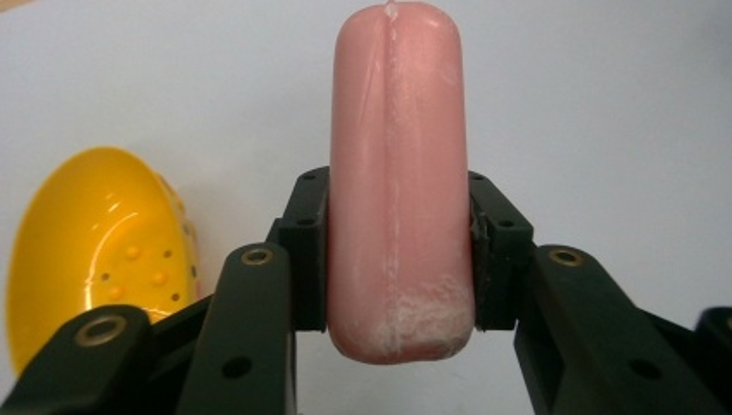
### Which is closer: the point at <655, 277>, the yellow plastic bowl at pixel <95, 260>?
yellow plastic bowl at pixel <95, 260>

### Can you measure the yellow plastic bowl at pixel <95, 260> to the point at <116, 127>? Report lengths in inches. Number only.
4

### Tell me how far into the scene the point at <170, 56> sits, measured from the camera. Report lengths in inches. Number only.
11

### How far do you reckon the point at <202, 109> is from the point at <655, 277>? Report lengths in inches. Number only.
13

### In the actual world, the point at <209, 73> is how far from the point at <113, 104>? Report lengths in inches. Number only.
3

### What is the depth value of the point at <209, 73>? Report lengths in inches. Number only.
11

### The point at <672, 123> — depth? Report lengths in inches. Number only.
11

